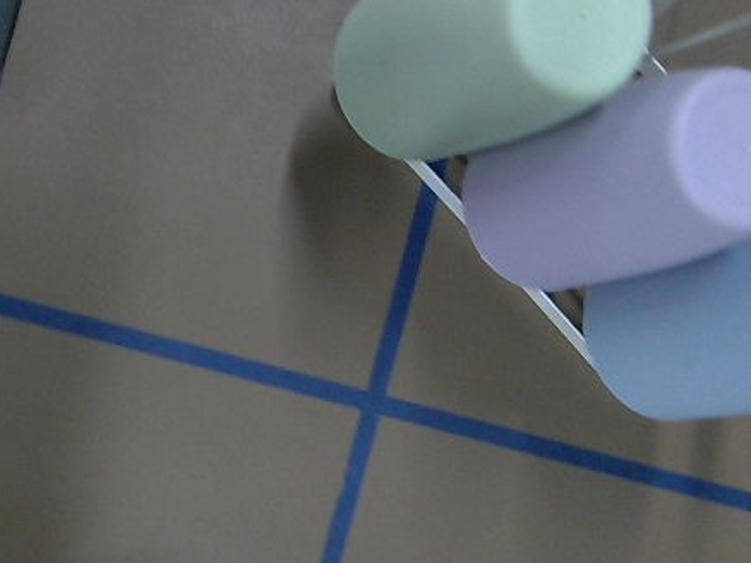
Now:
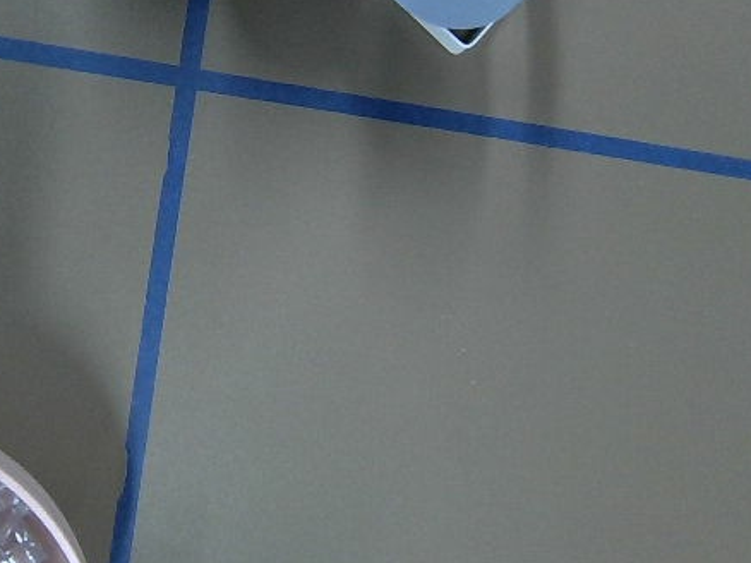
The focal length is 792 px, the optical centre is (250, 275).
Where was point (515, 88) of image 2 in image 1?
[679, 442]
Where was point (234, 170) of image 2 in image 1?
[407, 498]
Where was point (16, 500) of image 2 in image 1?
out of view
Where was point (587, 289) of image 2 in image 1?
out of view
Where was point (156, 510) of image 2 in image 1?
out of view
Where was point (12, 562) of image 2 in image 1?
out of view
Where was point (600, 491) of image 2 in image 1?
out of view
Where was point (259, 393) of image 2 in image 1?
out of view
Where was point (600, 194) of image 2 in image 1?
out of view
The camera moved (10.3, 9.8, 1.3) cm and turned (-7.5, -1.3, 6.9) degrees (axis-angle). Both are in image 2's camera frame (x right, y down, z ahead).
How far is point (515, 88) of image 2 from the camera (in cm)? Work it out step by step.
Match in image 1: (679, 442)
Lens distortion: small
With the camera's turn undone = (679, 442) rotated by (7.5, 1.3, -6.9) degrees = (707, 284)
Parallax in y = 284 − 88 = 196 px
Pixels from centre = 284 − 275 = 9 px
Depth = (focal length × move down − pixels from centre × move ahead) / parallax = (792 × 9.8 − 9 × 1.3) / 196 = (7761.6 − 11.7) / 196 = 7749.9 / 196 = 39.5 cm
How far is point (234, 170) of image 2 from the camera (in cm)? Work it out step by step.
Match in image 1: (407, 498)
Lens distortion: small
With the camera's turn undone = (407, 498) rotated by (7.5, 1.3, -6.9) degrees = (440, 370)
Parallax in x = 440 − 234 = 206 px
Pixels from centre = 440 − 250 = 190 px
Depth = (focal length × move right − pixels from centre × move ahead) / parallax = (792 × 10.3 − 190 × 1.3) / 206 = (8157.6 − 247) / 206 = 7910.6 / 206 = 38.4 cm
